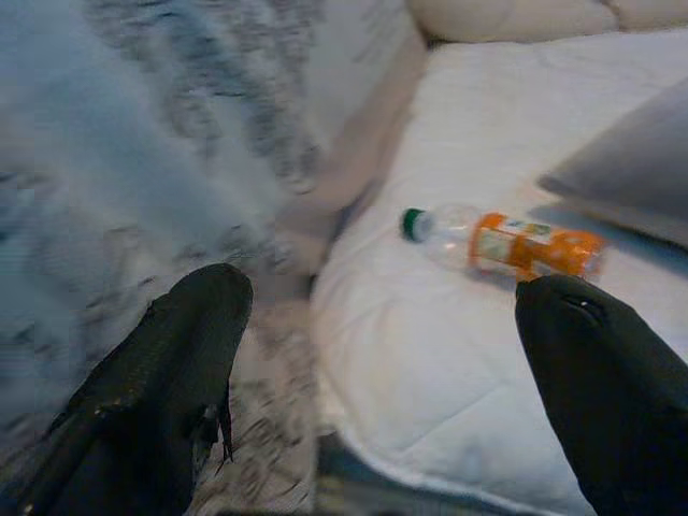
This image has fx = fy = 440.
For this photo, is the surface at (261, 18) or the surface at (60, 41) closer to the camera? The surface at (60, 41)
Compare the depth of the surface at (327, 143) and the surface at (128, 191). Which is farther? The surface at (327, 143)
Between the surface at (30, 53) and the surface at (490, 148), which is nearer the lens? The surface at (30, 53)
